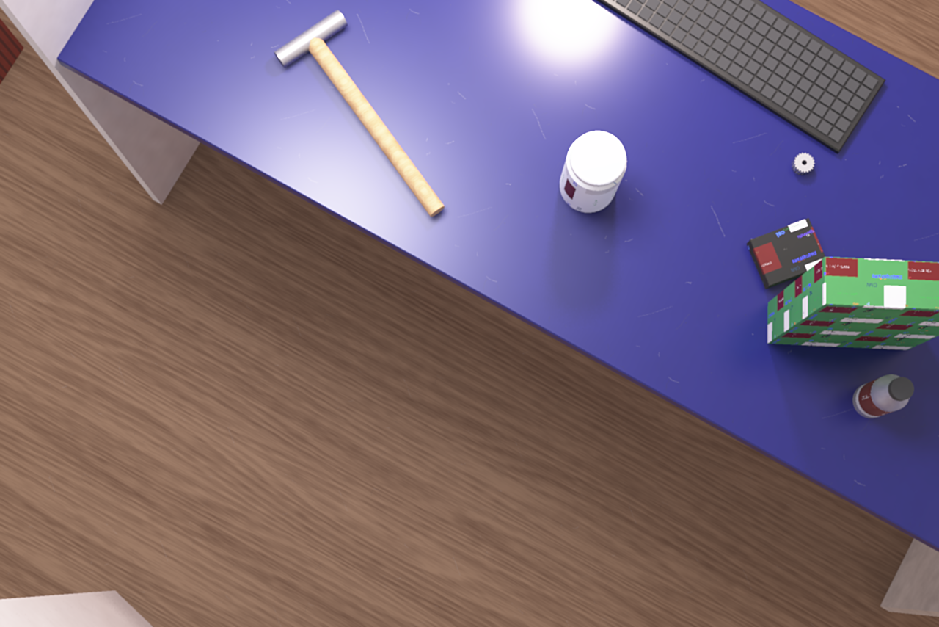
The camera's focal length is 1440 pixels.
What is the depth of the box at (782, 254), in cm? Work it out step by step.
True size ≈ 9.6 cm
Edge pixels: (755, 265), (819, 241)
Size in the image = √((819 - 755)² + (265 - 241)²) = 68 px
Distance from the camera = focal length · true size / size in the image = 1440 · 9.6 / 68 = 203.3 cm
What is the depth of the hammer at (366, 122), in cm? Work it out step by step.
True size ≈ 31.0 cm
Edge pixels: (306, 31), (425, 210)
Size in the image = √((425 - 306)² + (210 - 31)²) = 215 px
Distance from the camera = focal length · true size / size in the image = 1440 · 31.0 / 215 = 207.6 cm
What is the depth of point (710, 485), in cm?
279.3
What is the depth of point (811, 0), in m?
2.969
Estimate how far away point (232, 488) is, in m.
2.776
